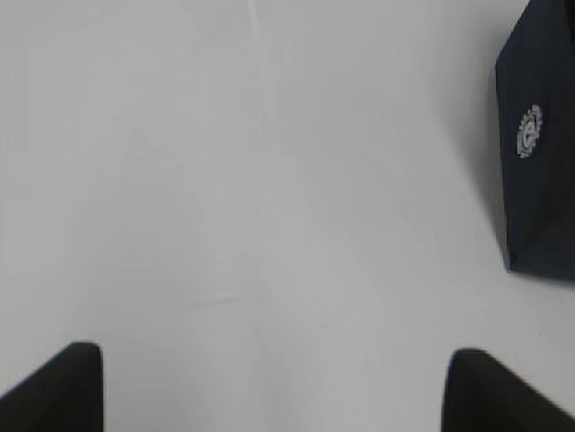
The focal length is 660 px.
<question>Is the spot at (x=258, y=236) nearer the camera than the spot at (x=227, y=113) is? Reply YES or NO.</question>
<answer>YES</answer>
<question>what is distance of the spot at (x=442, y=384) to the camera
Roughly is fine.</question>
<answer>14 inches</answer>
<question>What's the distance to the spot at (x=240, y=97) from the camera position? Roughly is fine.</question>
<answer>20 inches</answer>
